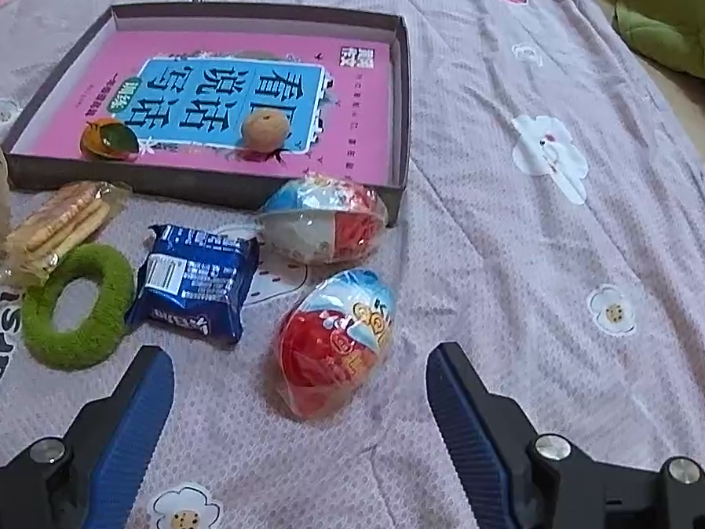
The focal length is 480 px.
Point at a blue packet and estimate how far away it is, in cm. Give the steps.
Position in the image: (196, 275)
Edges: (138, 272), (248, 291)
Span in the image = √((248 − 138)² + (291 − 272)²) = 112 px
Physical span ≈ 6.0 cm
Depth = focal length × physical span / span in the image = 480 × 6.0 / 112 = 25.7 cm
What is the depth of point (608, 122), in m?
0.37
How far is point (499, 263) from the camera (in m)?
0.28
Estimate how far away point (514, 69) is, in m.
0.41
